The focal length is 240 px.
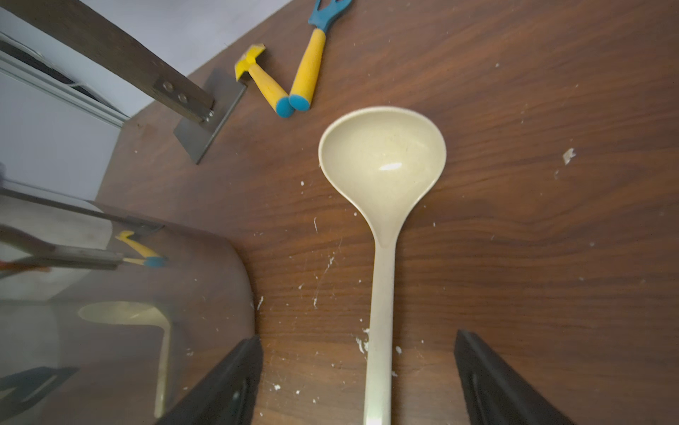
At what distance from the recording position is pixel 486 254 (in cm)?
15.6

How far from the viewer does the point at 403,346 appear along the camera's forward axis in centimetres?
16.5

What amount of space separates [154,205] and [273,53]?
33.3cm

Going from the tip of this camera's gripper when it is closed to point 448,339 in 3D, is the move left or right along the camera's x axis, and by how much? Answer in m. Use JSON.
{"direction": "right", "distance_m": 0.065}

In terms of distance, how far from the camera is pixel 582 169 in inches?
5.66

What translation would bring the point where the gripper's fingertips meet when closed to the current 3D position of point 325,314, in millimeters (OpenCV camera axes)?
(-18, 29, 106)

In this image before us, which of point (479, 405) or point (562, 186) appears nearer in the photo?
point (479, 405)

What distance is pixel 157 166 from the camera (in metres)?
0.481

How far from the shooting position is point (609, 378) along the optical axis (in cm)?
11.6

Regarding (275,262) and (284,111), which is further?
(284,111)

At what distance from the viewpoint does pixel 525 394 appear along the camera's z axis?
63 mm

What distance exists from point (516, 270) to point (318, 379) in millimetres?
162

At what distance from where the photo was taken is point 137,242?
18.3cm

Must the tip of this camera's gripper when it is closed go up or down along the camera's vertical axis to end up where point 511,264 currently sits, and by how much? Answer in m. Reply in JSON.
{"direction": "up", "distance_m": 0.021}

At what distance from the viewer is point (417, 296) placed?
0.170 m

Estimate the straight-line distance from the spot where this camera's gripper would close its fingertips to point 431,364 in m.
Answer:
0.090

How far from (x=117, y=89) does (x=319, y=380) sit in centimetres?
81.6

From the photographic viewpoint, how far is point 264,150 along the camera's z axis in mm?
311

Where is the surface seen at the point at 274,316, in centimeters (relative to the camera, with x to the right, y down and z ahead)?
(-6.9, 9.2, 22.7)

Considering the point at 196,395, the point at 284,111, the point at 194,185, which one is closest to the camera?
the point at 196,395

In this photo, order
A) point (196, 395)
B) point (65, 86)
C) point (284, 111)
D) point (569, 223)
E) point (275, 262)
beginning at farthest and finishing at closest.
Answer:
point (65, 86) → point (284, 111) → point (275, 262) → point (569, 223) → point (196, 395)

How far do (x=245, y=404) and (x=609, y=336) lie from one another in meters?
0.173

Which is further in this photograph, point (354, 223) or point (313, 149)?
point (313, 149)

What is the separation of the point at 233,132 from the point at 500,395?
40.5 cm

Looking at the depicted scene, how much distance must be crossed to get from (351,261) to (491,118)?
0.492ft

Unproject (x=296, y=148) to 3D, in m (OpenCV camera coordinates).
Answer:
(-0.059, -0.072, 0.280)

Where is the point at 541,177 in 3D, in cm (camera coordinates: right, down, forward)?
(12.5, -2.2, 15.3)
